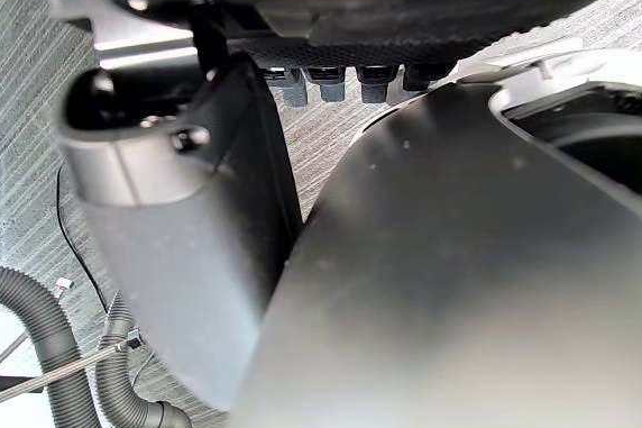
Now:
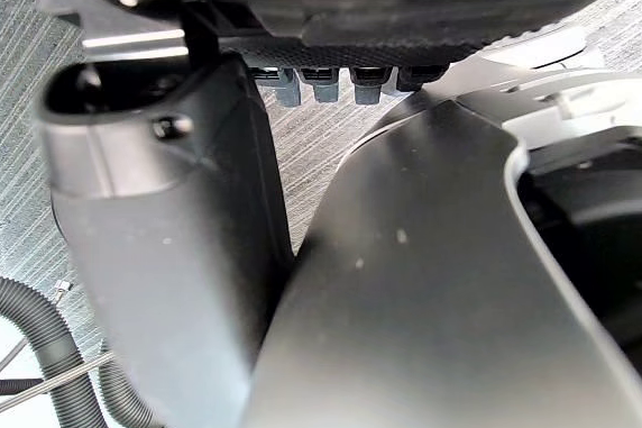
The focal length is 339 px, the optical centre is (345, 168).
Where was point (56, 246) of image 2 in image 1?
[58, 248]
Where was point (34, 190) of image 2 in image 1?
[40, 191]
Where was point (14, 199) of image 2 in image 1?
[19, 199]
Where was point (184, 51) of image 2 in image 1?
moved
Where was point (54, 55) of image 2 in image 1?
[71, 59]
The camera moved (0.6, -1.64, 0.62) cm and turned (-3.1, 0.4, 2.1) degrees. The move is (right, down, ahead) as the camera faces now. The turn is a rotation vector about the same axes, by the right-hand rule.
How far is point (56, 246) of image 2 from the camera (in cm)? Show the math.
Match in image 1: (58, 248)
Lens distortion: small
Without the rotation = (58, 248) rotated by (3.1, -0.4, -2.1) degrees = (60, 240)
Shift in y = 240 - 246 = -6 px, too small to triangulate
Estimated depth ≈ 93.7 cm
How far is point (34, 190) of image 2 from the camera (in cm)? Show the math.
Match in image 1: (40, 191)
Lens distortion: small
Without the rotation = (40, 191) rotated by (3.1, -0.4, -2.1) degrees = (37, 184)
Shift in y = 184 - 190 = -6 px, too small to triangulate
Estimated depth ≈ 89.1 cm
